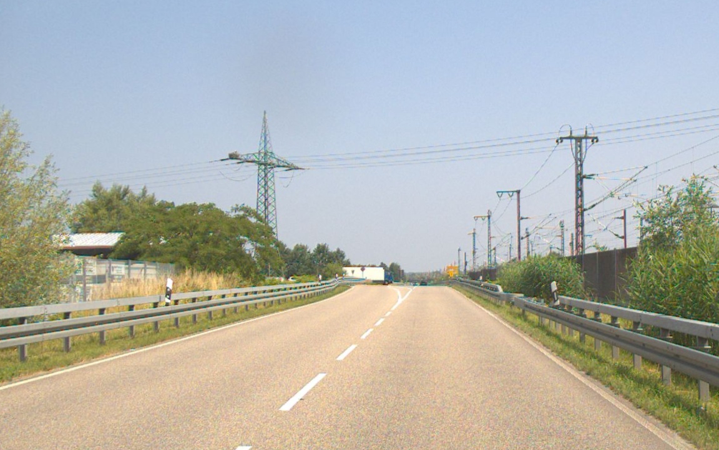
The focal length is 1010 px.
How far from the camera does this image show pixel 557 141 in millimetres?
67371

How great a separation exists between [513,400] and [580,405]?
86cm

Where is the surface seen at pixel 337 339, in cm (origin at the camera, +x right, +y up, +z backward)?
(-48, -245, -2268)

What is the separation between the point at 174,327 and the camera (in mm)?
27042

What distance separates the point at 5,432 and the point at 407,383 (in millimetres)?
5803

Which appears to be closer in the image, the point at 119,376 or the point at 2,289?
the point at 119,376

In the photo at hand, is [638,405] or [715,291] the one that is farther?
[715,291]

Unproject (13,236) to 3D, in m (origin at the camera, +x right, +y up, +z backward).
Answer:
(-6.95, -0.24, -21.09)

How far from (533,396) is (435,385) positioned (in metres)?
1.65

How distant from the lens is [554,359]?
17.7m

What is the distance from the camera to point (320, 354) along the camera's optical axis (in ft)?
62.0

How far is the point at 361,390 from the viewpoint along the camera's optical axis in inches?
514

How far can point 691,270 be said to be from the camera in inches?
680

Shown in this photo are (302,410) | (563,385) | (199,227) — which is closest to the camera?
(302,410)

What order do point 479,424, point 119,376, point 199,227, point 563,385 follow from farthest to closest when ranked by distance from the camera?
point 199,227 > point 119,376 > point 563,385 > point 479,424

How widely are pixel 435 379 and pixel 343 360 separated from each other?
10.9 ft

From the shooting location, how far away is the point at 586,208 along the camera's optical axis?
6675 centimetres

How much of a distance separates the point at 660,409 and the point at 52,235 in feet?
47.6

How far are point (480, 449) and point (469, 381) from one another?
17.9 feet

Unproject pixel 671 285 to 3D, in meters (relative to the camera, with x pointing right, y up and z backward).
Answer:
(6.08, -1.12, -19.16)

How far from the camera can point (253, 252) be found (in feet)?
160

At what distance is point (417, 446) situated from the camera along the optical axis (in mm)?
8860

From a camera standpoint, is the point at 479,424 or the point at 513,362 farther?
the point at 513,362
